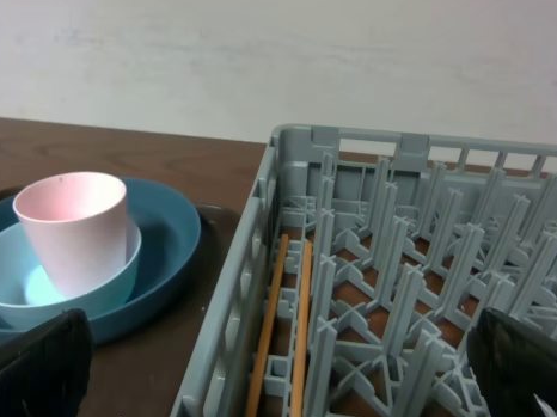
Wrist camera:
Query: How far away is the light-blue bowl @ <8, 281> from the hand's fingertips? Report lengths in inches. Digits only.
Result: 11.7
Query: Is the pink cup less than 20 in from the gripper's fingertips? (yes/no)
Result: Yes.
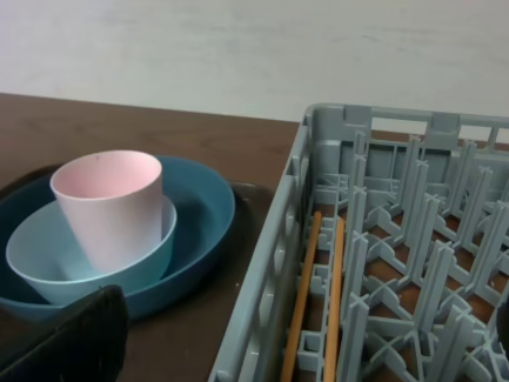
Query: How far away is the bowl @ <46, 257> from the hand's fingertips? Report lengths in inches. Digits only.
Result: 11.7
Query: Is the pink cup less than 20 in from the gripper's fingertips? (yes/no)
Result: Yes.
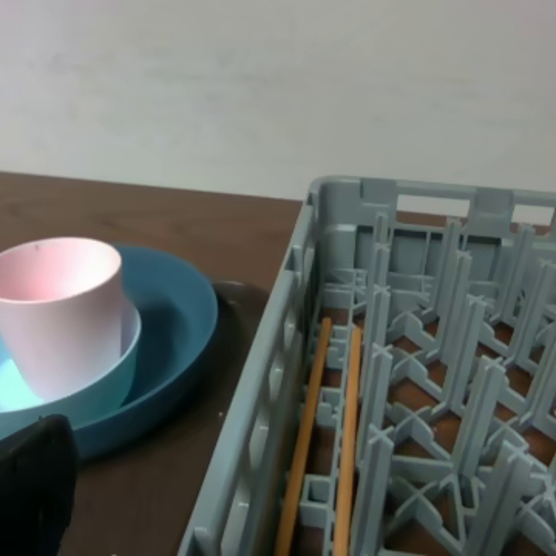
Query: How far away is the brown serving tray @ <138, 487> from the hand's fingertips? Report lengths in inches. Digits only.
Result: 8.4
Query: Is the pink cup less than 20 in from the gripper's fingertips? (yes/no)
Result: Yes.
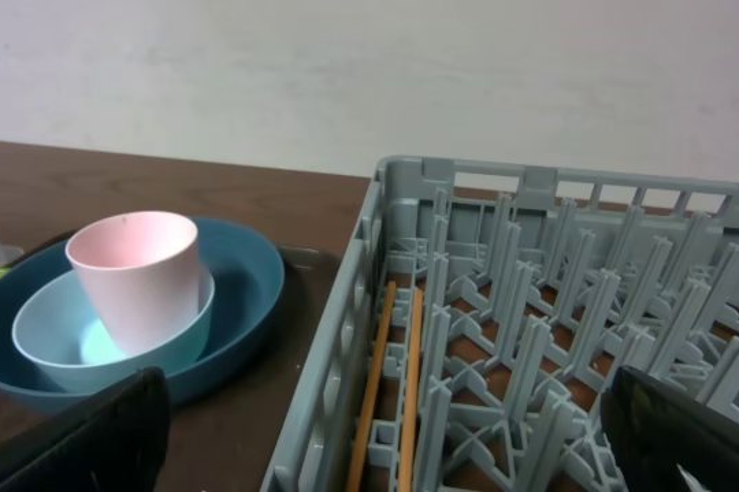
Query: How far away is the bowl @ <63, 340> from the hand's fingertips? Report lengths in inches. Digits only.
Result: 11.4
